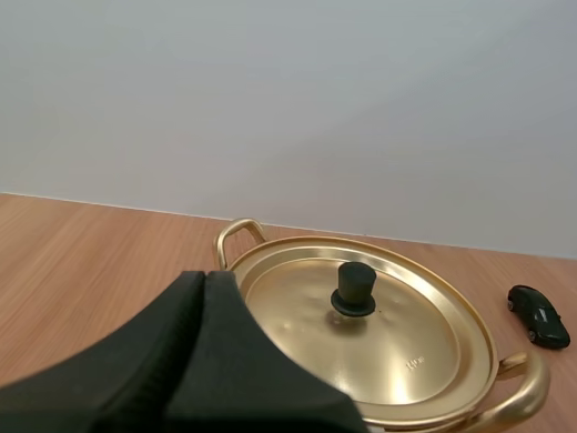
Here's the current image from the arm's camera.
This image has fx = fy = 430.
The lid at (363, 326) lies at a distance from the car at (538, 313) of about 22.1 cm.
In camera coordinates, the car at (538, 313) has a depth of 37.5 cm.
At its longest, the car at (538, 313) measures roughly 6.4 cm.
